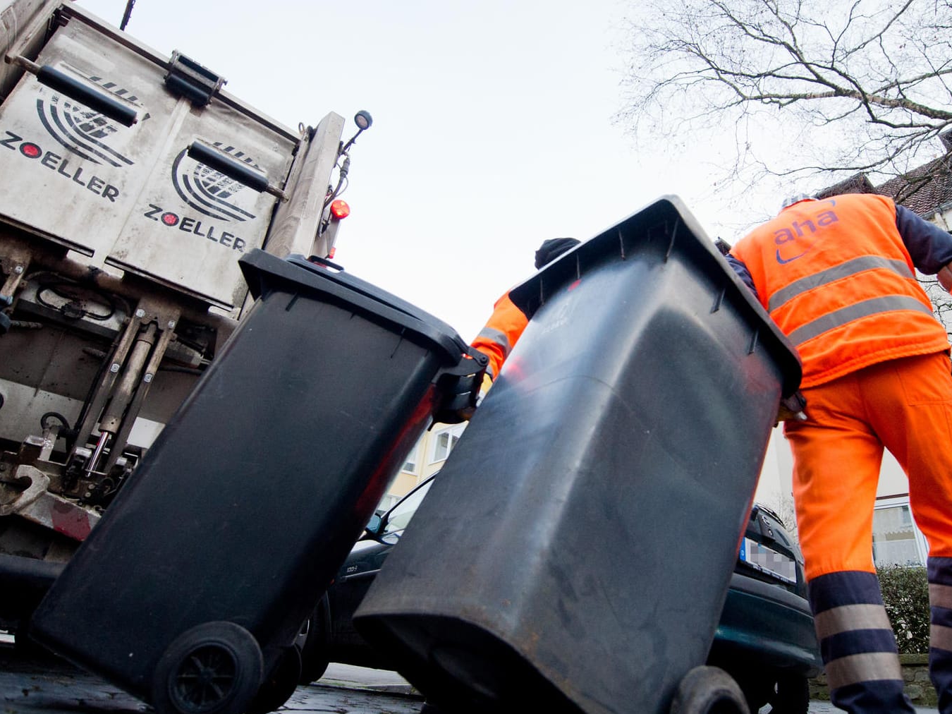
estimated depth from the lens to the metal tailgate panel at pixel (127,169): 3.8 m
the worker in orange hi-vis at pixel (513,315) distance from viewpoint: 2.4 m
